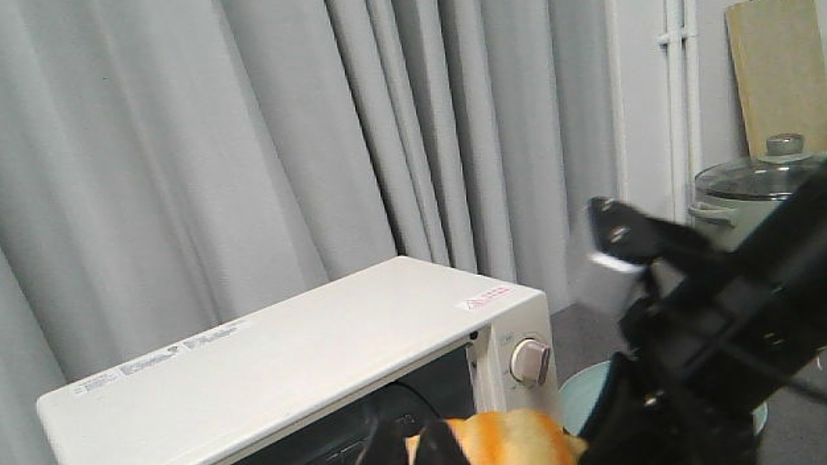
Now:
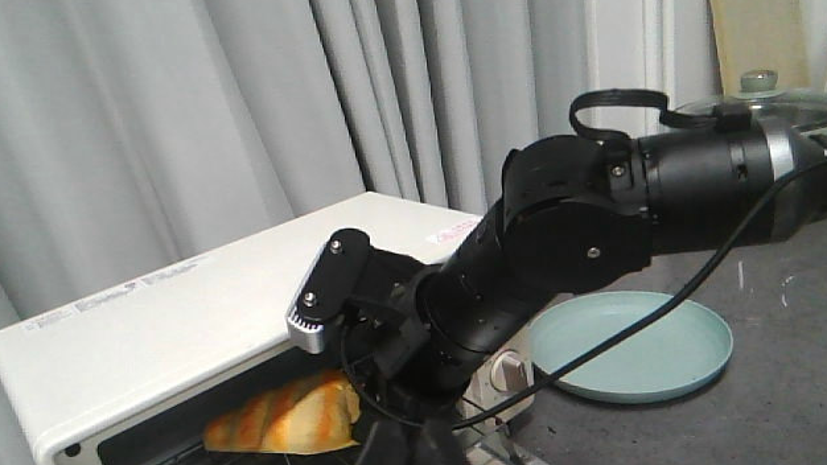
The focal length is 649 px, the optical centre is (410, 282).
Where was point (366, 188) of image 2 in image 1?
[397, 249]
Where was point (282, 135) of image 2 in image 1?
[318, 200]
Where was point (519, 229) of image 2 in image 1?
moved
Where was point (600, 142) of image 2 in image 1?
moved
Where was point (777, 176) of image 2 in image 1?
moved
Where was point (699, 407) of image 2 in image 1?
out of view
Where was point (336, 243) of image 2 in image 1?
moved
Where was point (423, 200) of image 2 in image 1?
[452, 260]
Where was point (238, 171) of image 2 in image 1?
[276, 235]
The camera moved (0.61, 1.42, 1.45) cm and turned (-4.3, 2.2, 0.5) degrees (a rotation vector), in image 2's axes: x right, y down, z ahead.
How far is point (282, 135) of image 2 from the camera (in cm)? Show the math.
Same point in image 1: (318, 200)
Lens distortion: small
Without the rotation = (318, 200) rotated by (4.3, -2.2, -0.5) degrees = (290, 150)
Parallax in y = 150 − 135 = 15 px
Pixels from centre = 150 − 282 = -132 px
Depth = (focal length × move down − pixels from centre × move ahead) / parallax = (649 × 1.42 − (-132) × 1.45) / 15 = (921.58 − (-191.4)) / 15 = 1112.98 / 15 = 74.2 cm
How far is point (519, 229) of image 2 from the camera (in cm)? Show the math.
Same point in image 1: it moved, so can't triangulate
Depth ≈ 27.9 cm
